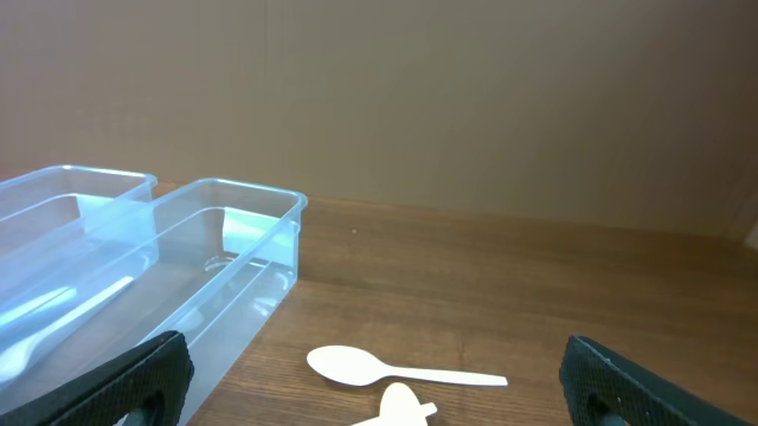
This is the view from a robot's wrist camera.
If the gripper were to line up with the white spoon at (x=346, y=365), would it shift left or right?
left
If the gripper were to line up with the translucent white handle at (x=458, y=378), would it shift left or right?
right
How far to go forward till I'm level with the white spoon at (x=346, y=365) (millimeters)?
159 mm
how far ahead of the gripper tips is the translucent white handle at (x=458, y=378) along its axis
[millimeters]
164 mm
